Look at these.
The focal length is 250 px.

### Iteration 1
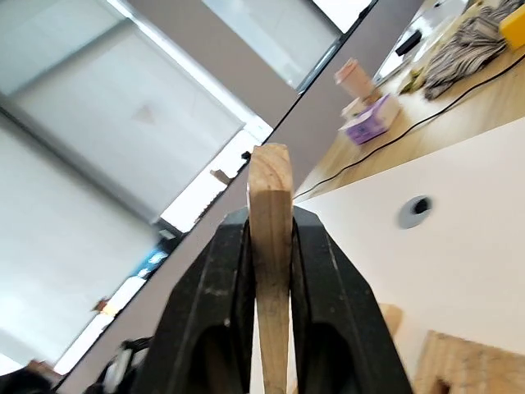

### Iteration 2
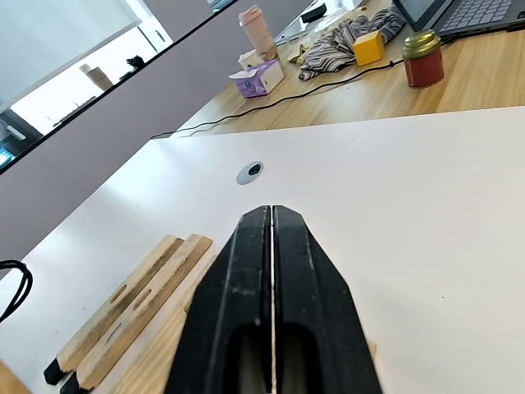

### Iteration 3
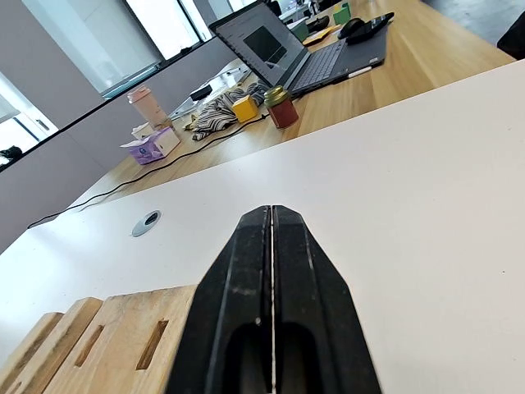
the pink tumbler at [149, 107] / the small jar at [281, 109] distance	726 mm
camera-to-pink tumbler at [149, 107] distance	995 mm
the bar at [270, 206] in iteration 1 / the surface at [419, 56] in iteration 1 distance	1041 mm
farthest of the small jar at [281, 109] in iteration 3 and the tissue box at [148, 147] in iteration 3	The tissue box
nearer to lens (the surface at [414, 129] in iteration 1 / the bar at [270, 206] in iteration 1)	The bar at [270, 206] in iteration 1
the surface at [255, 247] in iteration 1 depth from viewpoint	78 mm
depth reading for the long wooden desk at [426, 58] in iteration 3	453 mm
